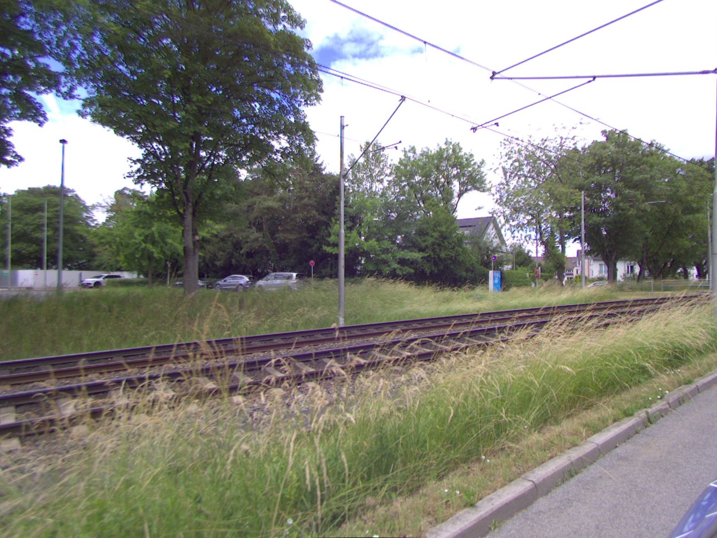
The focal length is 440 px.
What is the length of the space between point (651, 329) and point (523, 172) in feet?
89.5

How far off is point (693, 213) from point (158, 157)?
44.3 m

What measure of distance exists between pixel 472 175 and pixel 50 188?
188ft

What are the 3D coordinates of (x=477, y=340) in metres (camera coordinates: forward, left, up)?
(11.74, -3.15, -1.83)

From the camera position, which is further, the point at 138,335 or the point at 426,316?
the point at 426,316

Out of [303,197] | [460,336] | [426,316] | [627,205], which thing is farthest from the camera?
[303,197]

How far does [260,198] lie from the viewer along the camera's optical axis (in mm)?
41395

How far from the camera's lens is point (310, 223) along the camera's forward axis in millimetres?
43044

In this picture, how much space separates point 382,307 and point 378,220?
67.1 feet

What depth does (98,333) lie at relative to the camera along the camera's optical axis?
542 inches

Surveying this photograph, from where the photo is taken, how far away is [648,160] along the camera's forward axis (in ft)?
120

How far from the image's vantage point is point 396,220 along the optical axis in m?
42.9

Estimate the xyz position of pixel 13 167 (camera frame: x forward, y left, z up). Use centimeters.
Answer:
(1567, 1197, 341)

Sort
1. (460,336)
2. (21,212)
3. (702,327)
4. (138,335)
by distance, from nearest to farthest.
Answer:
1. (702,327)
2. (460,336)
3. (138,335)
4. (21,212)

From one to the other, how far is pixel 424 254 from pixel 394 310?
21655 mm

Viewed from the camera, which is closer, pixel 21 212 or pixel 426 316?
pixel 426 316

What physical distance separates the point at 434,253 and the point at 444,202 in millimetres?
9653

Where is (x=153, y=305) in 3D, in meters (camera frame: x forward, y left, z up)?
(16.01, 7.27, -1.26)

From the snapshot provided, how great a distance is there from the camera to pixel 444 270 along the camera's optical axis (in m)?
43.5

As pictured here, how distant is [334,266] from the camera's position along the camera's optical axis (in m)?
42.5

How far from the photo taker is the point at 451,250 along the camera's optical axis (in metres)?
41.5

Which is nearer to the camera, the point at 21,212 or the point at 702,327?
the point at 702,327

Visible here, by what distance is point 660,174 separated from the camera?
3492cm
